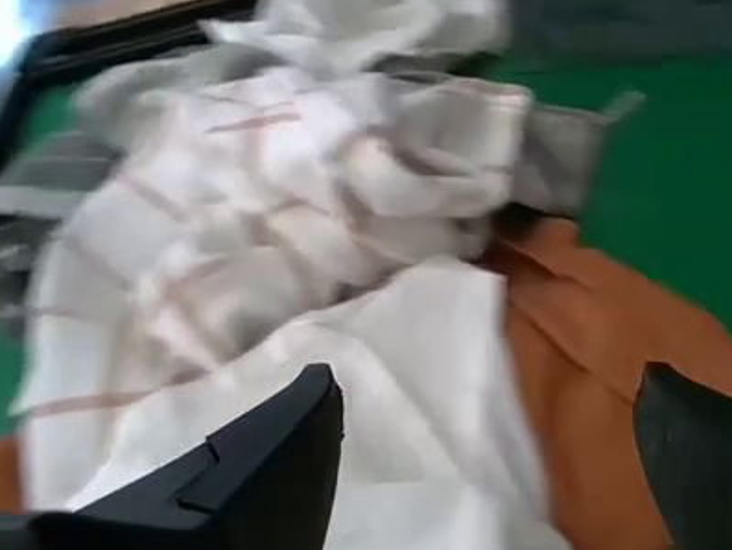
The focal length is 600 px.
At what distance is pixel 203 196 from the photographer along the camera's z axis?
1.213ft

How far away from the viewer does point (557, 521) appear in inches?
9.21

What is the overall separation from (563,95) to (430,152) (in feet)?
0.65

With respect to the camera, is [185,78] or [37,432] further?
[185,78]

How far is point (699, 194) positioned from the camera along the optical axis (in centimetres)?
35.3

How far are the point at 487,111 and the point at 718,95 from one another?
0.674 feet

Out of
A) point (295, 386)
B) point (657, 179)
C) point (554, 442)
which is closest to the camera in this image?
point (295, 386)

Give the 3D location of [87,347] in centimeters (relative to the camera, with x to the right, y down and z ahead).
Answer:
(-14.0, 3.7, 31.8)

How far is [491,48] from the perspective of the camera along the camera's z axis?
47.6cm

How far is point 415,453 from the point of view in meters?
0.24

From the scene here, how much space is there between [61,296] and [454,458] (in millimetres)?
235

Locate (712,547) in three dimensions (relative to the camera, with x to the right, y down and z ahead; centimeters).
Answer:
(4.7, 3.7, 7.5)

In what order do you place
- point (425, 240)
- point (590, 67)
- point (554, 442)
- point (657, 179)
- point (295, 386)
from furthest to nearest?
point (590, 67) → point (657, 179) → point (425, 240) → point (554, 442) → point (295, 386)

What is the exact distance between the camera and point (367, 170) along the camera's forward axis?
26.8 cm

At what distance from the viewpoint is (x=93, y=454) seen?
28.8 centimetres

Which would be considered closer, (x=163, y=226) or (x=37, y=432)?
(x=37, y=432)

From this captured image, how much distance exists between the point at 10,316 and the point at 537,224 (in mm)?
342

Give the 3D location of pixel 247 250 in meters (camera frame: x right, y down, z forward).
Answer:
(-0.057, -0.012, 0.301)

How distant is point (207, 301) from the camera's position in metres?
0.29

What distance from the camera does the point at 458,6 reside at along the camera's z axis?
0.46 metres

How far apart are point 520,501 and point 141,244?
0.880 ft

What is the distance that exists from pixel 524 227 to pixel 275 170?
145mm
